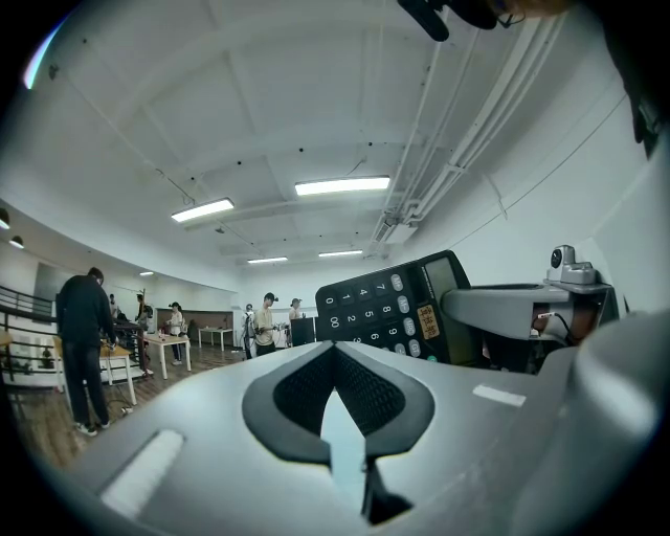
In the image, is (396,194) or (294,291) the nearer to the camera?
(396,194)

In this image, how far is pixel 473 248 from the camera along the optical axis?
182.6 cm

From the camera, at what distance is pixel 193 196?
2365mm

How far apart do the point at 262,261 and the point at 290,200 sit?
2.259m

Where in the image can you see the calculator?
[393, 305]

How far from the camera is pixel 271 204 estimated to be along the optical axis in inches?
113.65

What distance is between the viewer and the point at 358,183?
174.0 centimetres

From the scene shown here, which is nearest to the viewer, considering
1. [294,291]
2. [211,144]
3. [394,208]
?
[211,144]

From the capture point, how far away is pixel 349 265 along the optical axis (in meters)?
5.535

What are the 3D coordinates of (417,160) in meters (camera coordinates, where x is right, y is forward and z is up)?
(1.408, 2.148, 1.728)

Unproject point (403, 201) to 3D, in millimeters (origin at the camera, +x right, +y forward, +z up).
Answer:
(1376, 2771, 1221)

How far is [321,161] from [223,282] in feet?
15.051

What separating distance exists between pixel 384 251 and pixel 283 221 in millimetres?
3573

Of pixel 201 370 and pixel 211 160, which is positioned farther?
pixel 201 370

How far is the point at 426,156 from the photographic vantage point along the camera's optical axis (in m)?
1.788

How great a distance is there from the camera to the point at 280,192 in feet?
9.060

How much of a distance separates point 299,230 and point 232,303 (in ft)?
12.587

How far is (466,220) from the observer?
1905 millimetres
